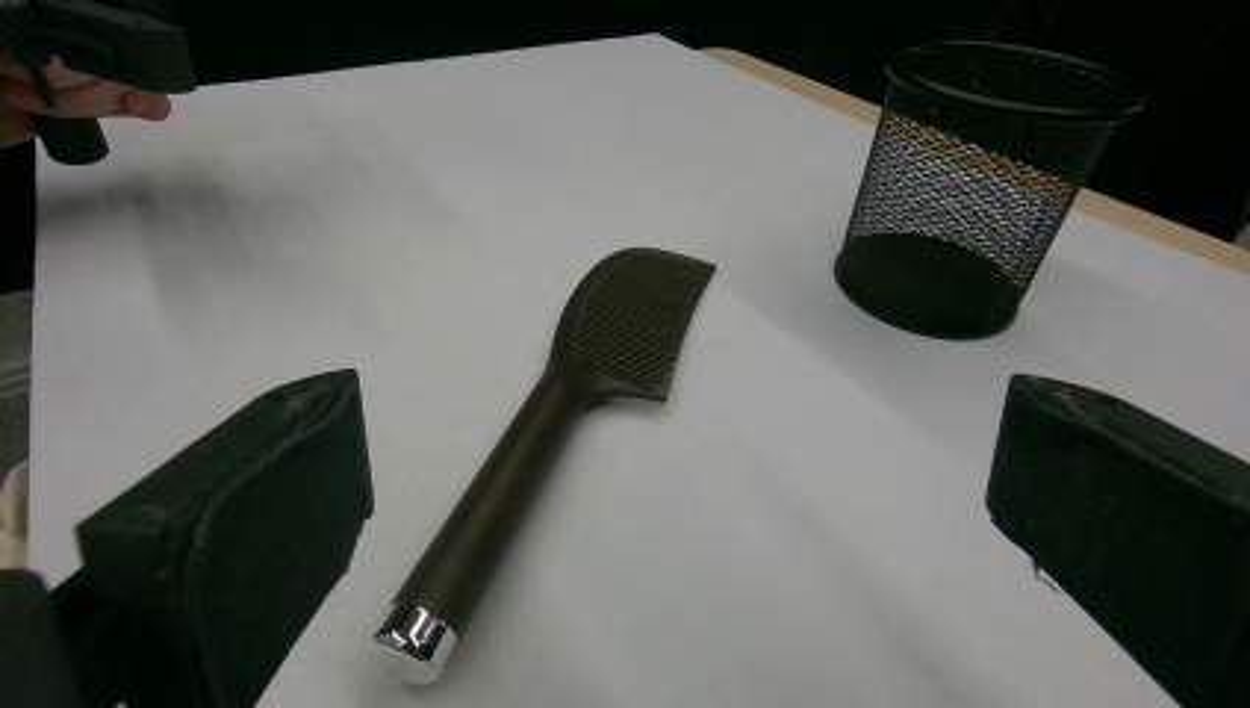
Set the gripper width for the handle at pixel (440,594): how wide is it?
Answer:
approx. 1.8 cm
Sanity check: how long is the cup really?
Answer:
approx. 12.3 cm
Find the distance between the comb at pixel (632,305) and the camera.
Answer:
approx. 27.5 cm
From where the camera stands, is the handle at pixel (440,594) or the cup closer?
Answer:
the handle
